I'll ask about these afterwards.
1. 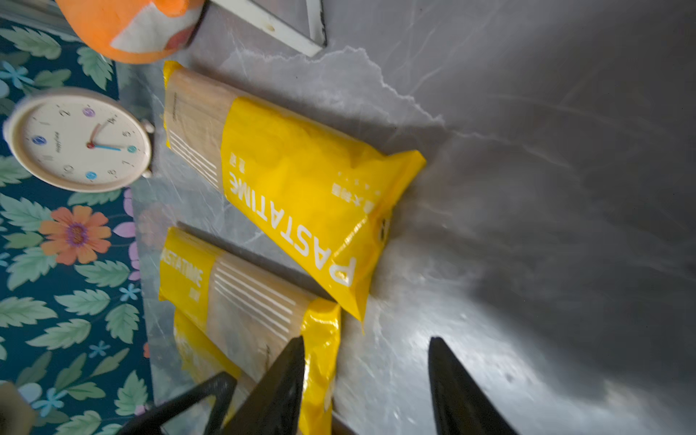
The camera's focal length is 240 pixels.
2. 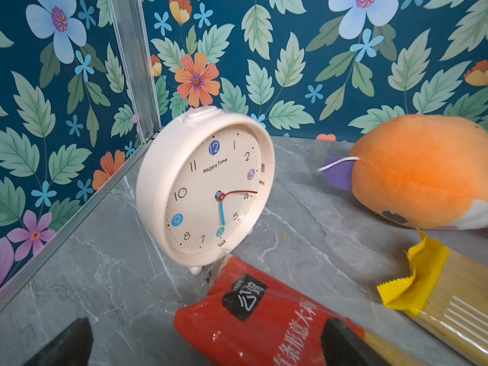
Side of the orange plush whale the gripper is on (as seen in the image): left
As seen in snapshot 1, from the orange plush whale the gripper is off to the right.
